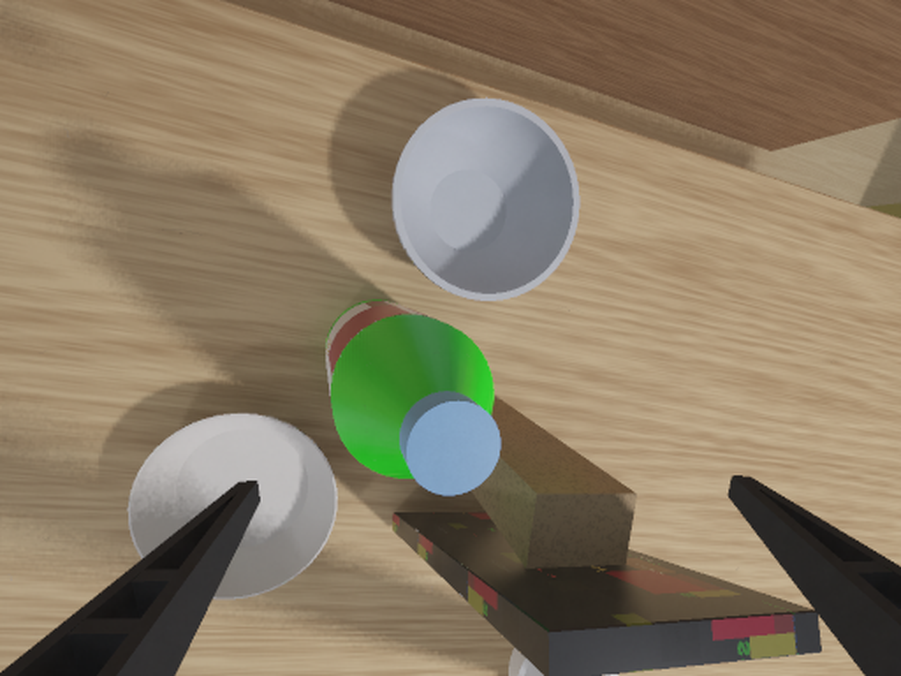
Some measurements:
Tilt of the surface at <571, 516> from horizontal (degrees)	0 degrees
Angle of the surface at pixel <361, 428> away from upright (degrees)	29 degrees
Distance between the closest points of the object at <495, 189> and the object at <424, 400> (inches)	0.8 inches
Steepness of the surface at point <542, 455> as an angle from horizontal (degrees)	90 degrees
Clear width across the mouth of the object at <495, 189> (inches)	4.3 inches
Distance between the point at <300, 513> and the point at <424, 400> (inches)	9.0 inches
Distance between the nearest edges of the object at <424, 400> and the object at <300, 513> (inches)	1.3 inches
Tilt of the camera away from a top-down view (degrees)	17 degrees
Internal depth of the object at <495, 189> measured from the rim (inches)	1.8 inches
